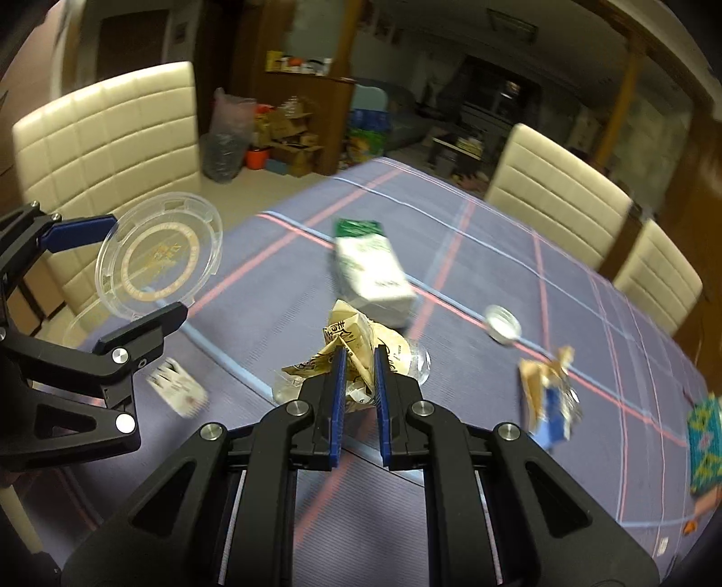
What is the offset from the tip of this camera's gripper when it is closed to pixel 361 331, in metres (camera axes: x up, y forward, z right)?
(0.018, -0.006, -0.001)

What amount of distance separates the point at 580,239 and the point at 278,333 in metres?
0.776

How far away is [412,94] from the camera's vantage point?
4623 mm

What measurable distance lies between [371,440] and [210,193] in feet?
6.931

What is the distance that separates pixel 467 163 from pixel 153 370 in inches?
136.07

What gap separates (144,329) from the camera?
3.68 inches

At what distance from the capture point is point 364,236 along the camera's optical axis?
0.250 meters

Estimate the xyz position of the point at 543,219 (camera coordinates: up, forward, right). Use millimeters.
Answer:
(186, 602, 485)

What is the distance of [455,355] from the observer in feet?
0.744

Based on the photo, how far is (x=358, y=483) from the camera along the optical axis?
0.140 m

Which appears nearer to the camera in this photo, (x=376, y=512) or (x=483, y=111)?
(x=376, y=512)

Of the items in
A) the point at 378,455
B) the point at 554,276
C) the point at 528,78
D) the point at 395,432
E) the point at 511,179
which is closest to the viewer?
the point at 395,432

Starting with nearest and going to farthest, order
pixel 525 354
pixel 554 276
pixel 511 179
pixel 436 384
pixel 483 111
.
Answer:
pixel 436 384 → pixel 525 354 → pixel 554 276 → pixel 511 179 → pixel 483 111

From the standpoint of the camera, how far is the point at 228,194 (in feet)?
5.891

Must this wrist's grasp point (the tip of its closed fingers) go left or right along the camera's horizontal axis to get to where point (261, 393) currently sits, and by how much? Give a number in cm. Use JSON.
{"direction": "left", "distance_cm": 6.7}

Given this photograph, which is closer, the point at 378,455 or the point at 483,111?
the point at 378,455

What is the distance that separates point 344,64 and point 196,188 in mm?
1936

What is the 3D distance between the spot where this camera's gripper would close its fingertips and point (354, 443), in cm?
6.8

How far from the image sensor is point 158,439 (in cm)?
12.3

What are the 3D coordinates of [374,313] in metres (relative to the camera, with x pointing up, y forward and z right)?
(-0.018, 0.206, 0.011)

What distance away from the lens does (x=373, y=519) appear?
0.124 metres

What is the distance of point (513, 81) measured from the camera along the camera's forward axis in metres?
3.694

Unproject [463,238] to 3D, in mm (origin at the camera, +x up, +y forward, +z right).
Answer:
(75, 381, 149)

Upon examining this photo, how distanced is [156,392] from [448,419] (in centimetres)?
18.4

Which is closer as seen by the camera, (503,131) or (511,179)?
(511,179)

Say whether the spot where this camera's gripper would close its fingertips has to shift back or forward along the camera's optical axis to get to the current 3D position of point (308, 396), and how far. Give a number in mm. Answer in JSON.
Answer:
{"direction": "back", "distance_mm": 46}

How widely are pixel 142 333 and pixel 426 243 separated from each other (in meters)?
0.318
